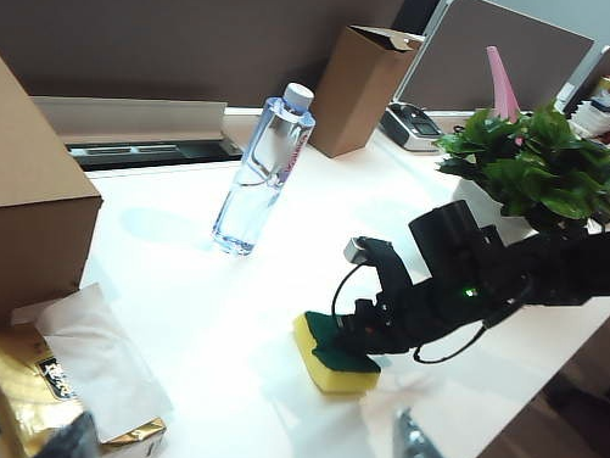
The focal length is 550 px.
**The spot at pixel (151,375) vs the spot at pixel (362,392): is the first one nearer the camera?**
yes

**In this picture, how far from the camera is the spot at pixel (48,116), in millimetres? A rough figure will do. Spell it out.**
seven hundred forty-five millimetres

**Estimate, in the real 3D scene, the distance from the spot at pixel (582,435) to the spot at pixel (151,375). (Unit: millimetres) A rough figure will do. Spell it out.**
one thousand nine hundred ninety millimetres

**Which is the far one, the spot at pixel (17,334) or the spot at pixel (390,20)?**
the spot at pixel (390,20)

